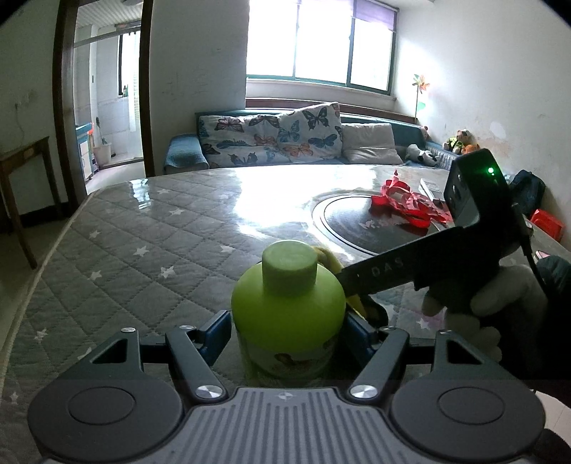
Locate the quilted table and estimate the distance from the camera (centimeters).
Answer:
[135, 250], 33.2 centimeters

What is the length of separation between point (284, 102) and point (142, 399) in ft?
8.326

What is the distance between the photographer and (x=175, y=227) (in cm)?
38.7

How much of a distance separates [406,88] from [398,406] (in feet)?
11.493

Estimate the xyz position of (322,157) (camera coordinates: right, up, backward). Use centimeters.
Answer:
(27.7, 72.9, -196.1)

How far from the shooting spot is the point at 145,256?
1.050 ft

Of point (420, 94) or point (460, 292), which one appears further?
point (420, 94)

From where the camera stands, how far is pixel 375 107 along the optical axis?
2.798 metres

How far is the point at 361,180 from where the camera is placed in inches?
24.90

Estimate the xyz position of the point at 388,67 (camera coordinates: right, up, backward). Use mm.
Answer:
(1304, 2348, -2606)

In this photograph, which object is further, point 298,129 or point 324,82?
point 324,82

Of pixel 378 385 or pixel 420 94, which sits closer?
pixel 378 385

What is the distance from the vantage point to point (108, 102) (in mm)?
2893

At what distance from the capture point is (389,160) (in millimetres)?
2045

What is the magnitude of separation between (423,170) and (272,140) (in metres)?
1.276

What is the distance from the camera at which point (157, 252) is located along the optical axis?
0.329 m

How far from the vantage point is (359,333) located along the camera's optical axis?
0.355 feet

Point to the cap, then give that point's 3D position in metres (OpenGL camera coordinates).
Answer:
(290, 267), at (0.001, -0.006, -0.110)

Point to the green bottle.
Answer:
(288,306)

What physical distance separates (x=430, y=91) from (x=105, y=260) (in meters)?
3.181
